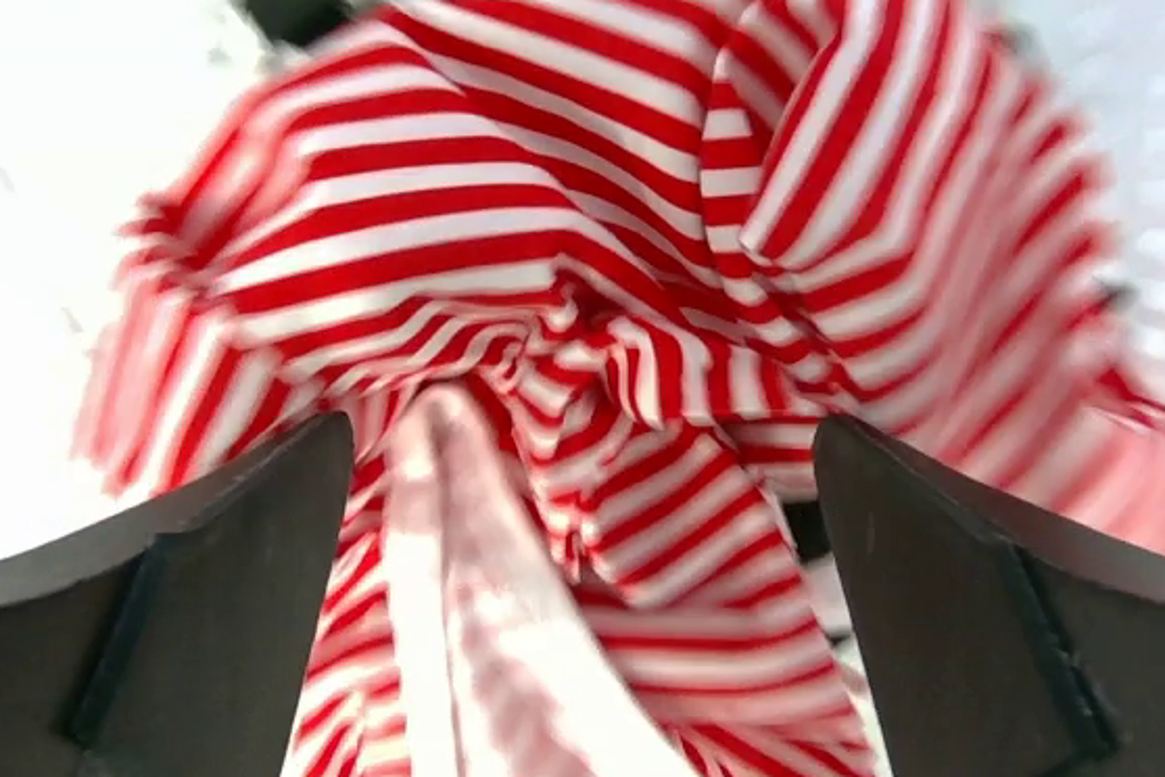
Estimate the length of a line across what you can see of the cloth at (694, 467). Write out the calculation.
Physical size ≈ 17.7 cm
Edge pixels: (401, 0), (861, 732)
Size in the image = √((861 − 401)² + (732 − 0)²) = 865 px
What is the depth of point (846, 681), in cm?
17.4
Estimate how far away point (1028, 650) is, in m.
0.079
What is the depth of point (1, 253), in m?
0.252
